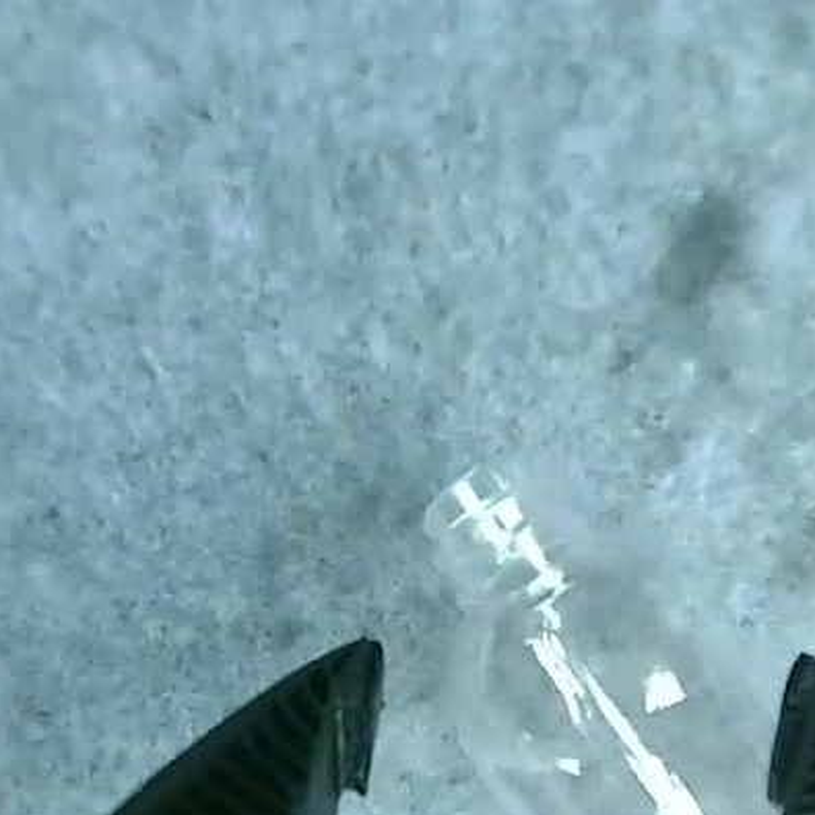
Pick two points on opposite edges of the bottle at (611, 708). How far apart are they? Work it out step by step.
True size ≈ 4.3 cm
Opposite edges: (495, 792), (693, 650)
Apparent size = sqrt((693 - 495)^2 + (792 - 650)^2) = 244 px
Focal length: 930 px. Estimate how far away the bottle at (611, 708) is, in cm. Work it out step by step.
Depth = focal length * true size / apparent size = 930 * 4.3 / 244 = 16.4 cm
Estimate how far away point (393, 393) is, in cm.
13.3
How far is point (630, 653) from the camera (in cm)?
14.9
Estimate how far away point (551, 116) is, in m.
0.117
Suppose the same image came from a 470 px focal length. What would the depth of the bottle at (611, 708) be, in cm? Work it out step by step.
Depth = focal length * true size / apparent size = 470 * 4.3 / 244 = 8.3 cm
